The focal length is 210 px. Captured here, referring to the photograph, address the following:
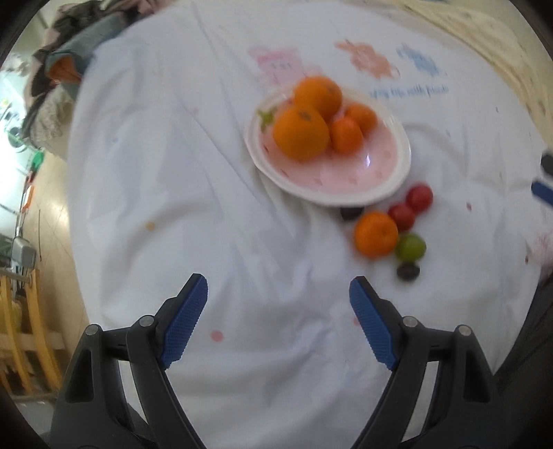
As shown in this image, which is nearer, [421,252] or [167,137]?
[421,252]

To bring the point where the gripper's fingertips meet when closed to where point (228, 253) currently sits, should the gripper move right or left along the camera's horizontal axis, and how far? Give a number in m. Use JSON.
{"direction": "left", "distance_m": 0.043}

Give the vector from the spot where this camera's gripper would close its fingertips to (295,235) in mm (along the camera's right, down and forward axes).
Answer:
(17, -22, 67)

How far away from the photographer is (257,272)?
179 millimetres

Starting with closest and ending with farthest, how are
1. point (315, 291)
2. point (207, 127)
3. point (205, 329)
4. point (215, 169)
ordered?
point (205, 329)
point (315, 291)
point (215, 169)
point (207, 127)

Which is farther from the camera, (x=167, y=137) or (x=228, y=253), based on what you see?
(x=167, y=137)

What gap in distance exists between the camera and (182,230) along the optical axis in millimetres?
189

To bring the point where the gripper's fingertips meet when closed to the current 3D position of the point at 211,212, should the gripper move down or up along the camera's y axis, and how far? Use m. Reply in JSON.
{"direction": "up", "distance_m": 0.044}

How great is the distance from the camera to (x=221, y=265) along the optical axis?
180 mm

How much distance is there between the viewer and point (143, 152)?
21.9cm

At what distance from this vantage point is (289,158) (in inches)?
9.00

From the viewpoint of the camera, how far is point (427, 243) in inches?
7.49

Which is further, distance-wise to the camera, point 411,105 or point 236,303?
point 411,105

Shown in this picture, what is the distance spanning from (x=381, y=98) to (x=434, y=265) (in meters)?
0.245

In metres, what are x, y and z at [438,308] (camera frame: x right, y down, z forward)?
(0.163, 0.088, 0.156)

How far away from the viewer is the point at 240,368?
0.146 meters

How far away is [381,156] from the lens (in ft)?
0.754

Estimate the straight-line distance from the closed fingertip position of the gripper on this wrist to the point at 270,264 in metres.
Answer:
0.053

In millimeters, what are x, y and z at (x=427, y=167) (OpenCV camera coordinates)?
(192, -69, 217)

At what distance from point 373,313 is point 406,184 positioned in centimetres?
19.1

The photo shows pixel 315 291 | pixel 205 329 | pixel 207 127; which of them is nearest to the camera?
pixel 205 329

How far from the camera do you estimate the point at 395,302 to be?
170mm

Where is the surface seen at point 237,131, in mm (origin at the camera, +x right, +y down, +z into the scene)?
(-48, -107, 236)

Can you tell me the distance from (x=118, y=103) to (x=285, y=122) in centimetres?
29.8

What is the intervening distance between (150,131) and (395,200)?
1.044ft

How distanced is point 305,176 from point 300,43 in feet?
1.010

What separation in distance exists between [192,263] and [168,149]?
14.0cm
